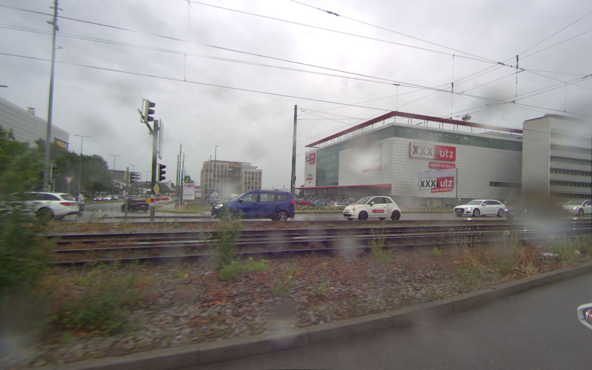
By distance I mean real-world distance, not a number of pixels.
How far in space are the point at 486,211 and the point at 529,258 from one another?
75.9ft

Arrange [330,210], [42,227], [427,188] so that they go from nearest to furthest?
[42,227]
[330,210]
[427,188]

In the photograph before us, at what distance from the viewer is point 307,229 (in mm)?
13189

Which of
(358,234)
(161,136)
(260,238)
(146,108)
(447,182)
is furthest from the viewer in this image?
(447,182)

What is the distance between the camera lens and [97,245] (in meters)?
8.22

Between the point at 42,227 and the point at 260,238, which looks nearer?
the point at 42,227

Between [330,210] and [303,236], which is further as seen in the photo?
[330,210]

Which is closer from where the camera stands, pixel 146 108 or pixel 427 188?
pixel 146 108

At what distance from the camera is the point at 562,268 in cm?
552

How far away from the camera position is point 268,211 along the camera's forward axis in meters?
16.0

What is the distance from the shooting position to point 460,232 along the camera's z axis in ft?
43.5

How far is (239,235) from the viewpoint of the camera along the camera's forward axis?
5.77 metres

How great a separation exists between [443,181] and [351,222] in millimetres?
36534

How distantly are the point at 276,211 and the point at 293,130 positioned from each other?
67.4 feet

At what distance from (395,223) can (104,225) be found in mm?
13664

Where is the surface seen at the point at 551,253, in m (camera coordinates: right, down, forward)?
(5.68, 1.44, 6.81)

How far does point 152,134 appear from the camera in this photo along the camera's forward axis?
19.8 meters

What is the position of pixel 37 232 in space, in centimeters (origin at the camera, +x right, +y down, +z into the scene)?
(-251, 42, 292)

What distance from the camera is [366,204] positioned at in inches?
712

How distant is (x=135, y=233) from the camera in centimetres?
1086

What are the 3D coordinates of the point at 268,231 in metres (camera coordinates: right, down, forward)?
(-1.22, 1.76, 12.55)

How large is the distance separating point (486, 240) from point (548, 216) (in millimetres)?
15252

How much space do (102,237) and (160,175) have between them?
11.5m
